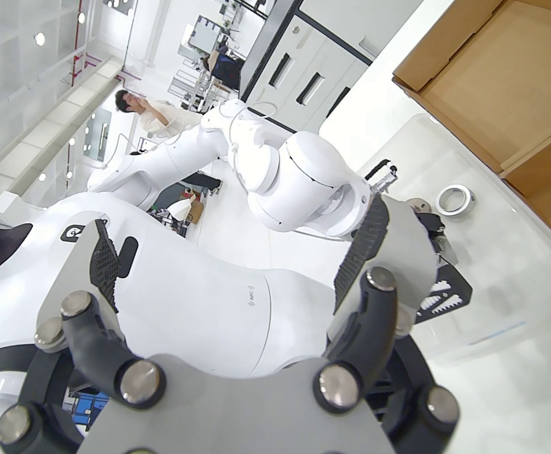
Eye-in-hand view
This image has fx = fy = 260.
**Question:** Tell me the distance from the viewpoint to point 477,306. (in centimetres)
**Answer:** Somewhere near 35.4cm.

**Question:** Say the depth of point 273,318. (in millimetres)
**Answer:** Looks like 476mm.

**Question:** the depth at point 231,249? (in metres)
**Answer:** About 3.350m from the camera.

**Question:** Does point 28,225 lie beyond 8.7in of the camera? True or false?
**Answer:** True

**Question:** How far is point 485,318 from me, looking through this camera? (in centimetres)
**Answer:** 34.2cm.

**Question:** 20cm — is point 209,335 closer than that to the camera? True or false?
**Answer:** False

